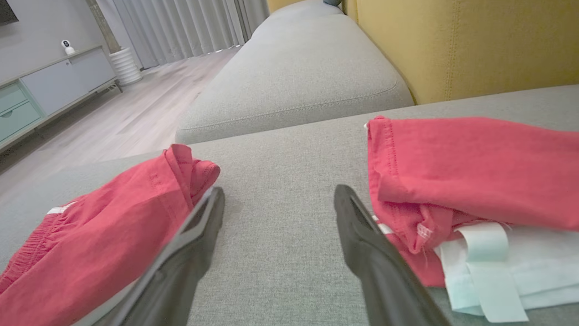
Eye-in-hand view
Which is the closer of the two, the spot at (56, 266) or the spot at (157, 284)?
spot at (157, 284)
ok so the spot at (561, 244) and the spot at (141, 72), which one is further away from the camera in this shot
spot at (141, 72)
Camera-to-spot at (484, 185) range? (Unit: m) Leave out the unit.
0.183
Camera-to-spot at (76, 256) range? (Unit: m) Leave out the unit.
0.201
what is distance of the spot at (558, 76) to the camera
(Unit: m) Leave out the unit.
0.444
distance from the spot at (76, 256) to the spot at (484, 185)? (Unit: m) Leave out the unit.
0.302
